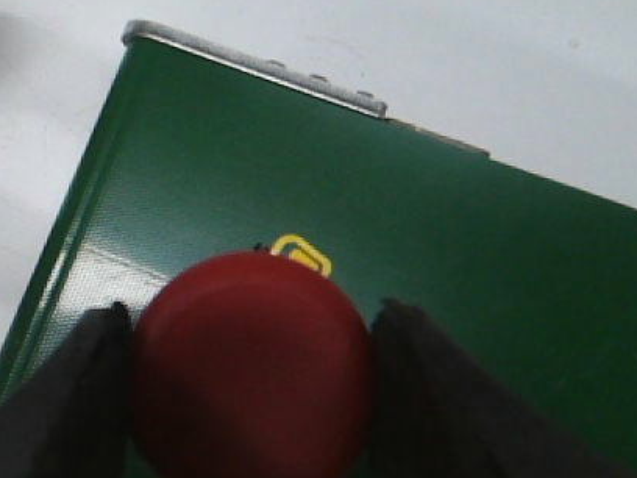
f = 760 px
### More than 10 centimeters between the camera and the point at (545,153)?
Yes

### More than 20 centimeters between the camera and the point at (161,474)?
No

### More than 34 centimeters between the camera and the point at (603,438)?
No

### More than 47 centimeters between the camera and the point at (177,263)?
No

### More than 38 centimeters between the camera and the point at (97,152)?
No

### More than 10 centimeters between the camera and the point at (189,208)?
Yes

